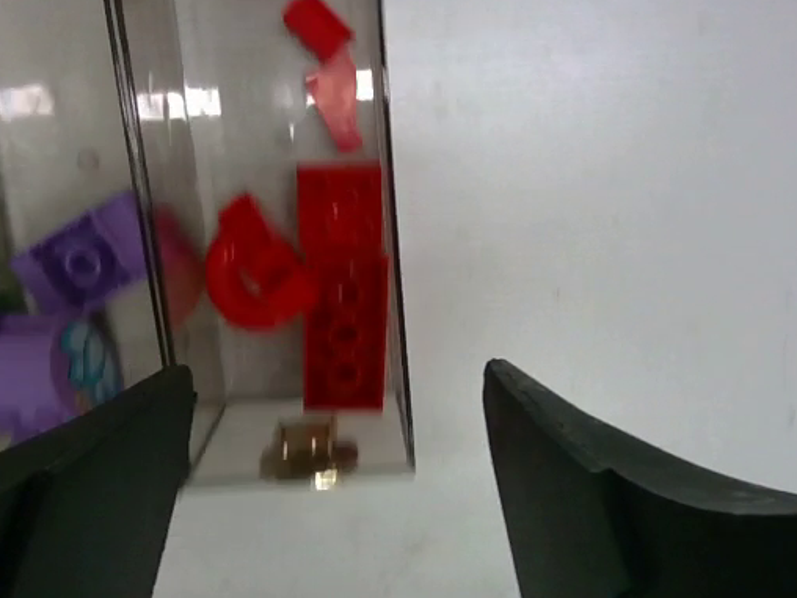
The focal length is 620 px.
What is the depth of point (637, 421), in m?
0.27
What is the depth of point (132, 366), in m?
0.27
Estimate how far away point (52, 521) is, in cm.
8.3
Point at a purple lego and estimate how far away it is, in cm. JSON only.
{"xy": [90, 259], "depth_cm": 23.2}
